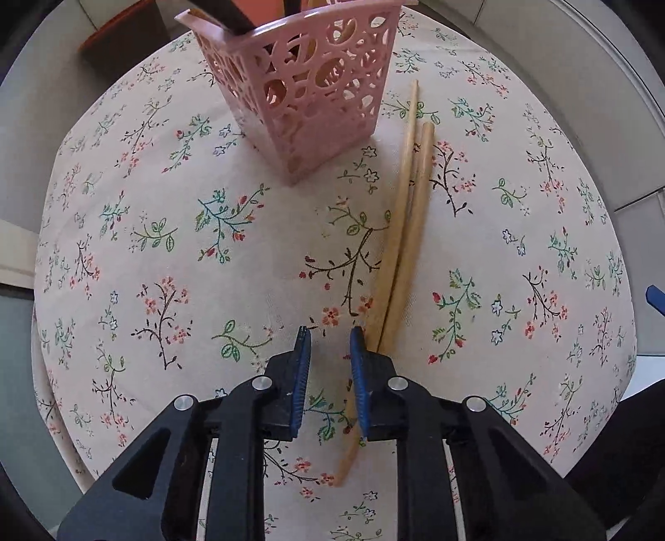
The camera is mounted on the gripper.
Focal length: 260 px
Give the depth of the surface at x=377, y=304 relative to the camera. Tell me briefly.
Answer:
The distance from the camera to the surface at x=377, y=304 is 13.2 centimeters.
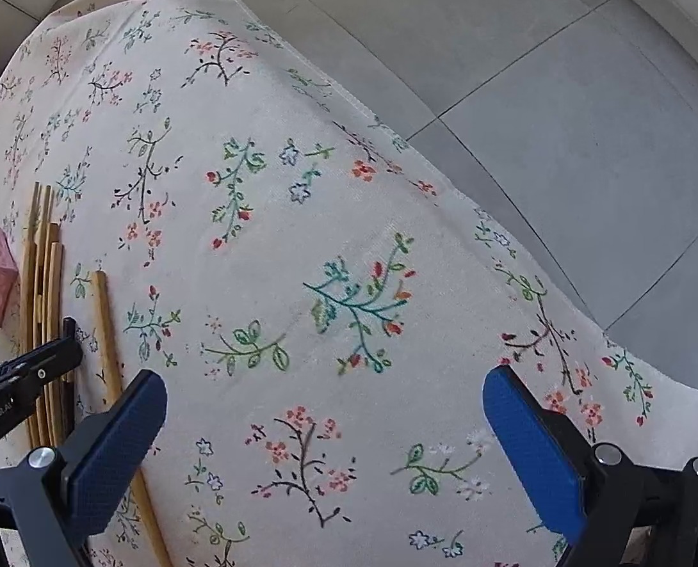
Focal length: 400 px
Give the depth of the surface at x=530, y=416 relative to the camera. Tell me briefly.
Answer:
The distance from the camera to the surface at x=530, y=416 is 8.5 centimeters.
